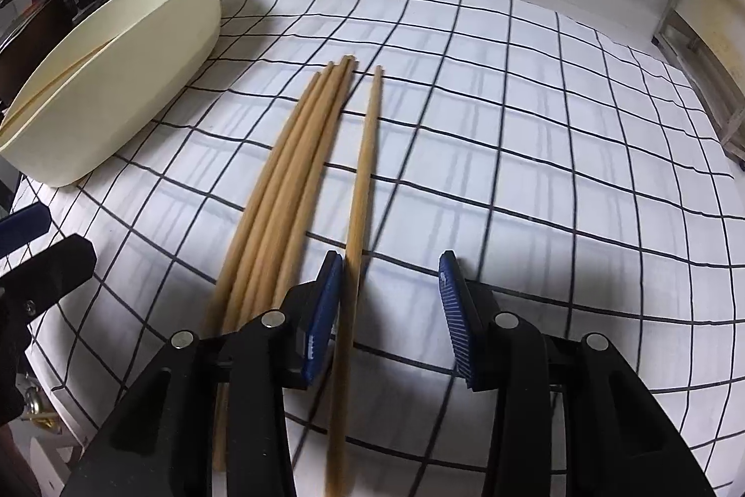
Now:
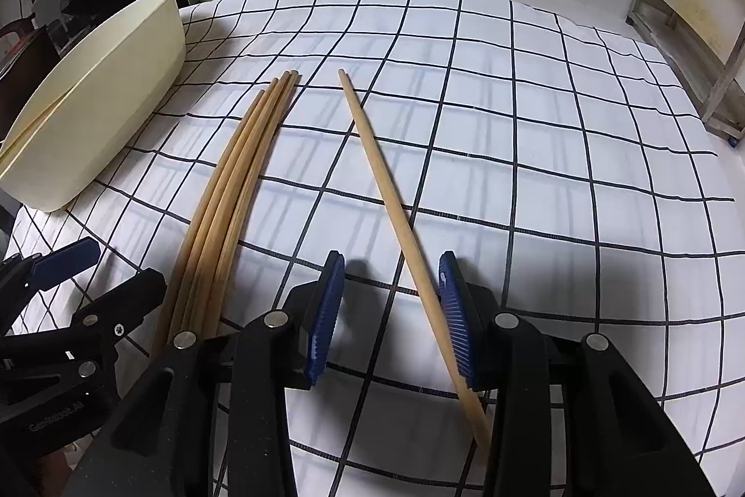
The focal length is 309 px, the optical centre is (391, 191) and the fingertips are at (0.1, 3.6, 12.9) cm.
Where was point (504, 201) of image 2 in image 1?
[568, 207]
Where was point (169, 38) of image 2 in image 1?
[210, 7]
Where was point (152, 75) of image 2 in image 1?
[191, 44]
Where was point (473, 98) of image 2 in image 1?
[531, 104]
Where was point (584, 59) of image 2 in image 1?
[623, 77]
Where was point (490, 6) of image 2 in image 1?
[538, 15]
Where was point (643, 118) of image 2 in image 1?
[673, 138]
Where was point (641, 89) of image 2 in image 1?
[671, 110]
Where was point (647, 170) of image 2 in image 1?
[677, 187]
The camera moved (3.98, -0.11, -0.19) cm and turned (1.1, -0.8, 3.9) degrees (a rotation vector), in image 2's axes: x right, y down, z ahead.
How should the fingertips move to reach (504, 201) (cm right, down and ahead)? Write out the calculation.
Match in image 1: (568, 207)
Lens distortion: too large to triangulate
Depth ~ 14.6 cm
Right of the camera ~ 5.6 cm
Down from the camera ~ 0.5 cm
Offset = (right, down, depth) - fingertips = (5.6, 0.5, 14.6) - (0.1, 3.6, 12.9) = (5.5, -3.1, 1.7) cm
Between the fingers? no
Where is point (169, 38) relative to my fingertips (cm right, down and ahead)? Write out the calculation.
Match in image 1: (210, 7)
Lens distortion: too large to triangulate
Depth ~ 19.4 cm
Right of the camera ~ -19.6 cm
Down from the camera ~ -13.5 cm
Offset = (right, down, depth) - fingertips = (-19.6, -13.5, 19.4) - (0.1, 3.6, 12.9) = (-19.7, -17.1, 6.5) cm
Between the fingers? no
